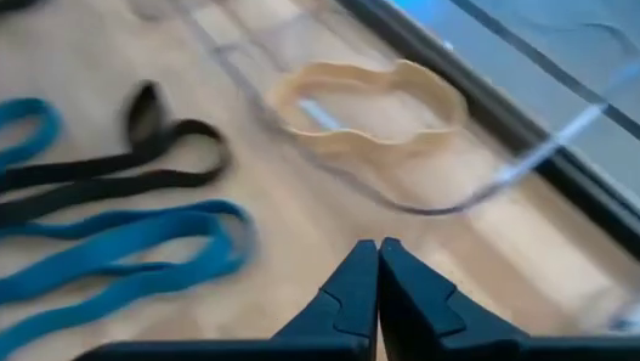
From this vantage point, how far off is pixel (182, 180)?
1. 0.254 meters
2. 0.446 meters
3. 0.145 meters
1.
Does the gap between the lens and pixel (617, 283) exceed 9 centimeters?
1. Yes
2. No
1.
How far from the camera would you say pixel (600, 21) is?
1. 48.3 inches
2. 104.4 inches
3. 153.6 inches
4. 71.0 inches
4.
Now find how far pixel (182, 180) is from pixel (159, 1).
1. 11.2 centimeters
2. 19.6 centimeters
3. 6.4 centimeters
2.
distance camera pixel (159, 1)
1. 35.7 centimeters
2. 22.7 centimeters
1.
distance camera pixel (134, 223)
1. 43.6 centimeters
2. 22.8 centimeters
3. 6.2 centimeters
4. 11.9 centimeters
2.
